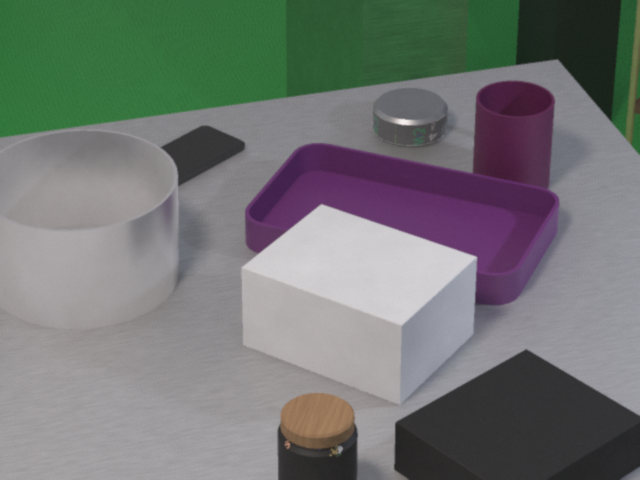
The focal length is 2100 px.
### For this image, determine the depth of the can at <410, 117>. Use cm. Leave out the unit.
236

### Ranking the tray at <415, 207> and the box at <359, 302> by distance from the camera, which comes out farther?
tray

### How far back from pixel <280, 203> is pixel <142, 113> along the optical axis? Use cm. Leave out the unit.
193

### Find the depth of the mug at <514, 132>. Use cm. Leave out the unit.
223

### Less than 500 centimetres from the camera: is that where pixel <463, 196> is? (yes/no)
Yes.

